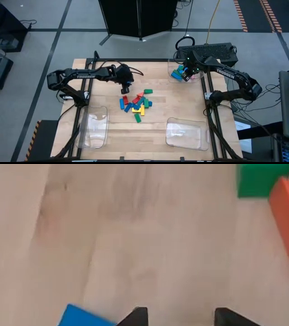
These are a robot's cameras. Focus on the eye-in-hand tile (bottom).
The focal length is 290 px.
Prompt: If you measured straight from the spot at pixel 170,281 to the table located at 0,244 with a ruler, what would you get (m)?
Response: I get 0.127 m.

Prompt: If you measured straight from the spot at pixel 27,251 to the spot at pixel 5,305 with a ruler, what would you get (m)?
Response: I get 0.040 m.

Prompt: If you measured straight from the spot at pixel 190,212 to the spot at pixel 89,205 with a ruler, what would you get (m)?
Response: I get 0.072 m.

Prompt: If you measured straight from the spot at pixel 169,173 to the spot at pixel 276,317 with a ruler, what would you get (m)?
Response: I get 0.121 m.

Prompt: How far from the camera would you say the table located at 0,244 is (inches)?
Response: I'd say 8.5 in.

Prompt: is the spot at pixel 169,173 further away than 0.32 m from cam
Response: no

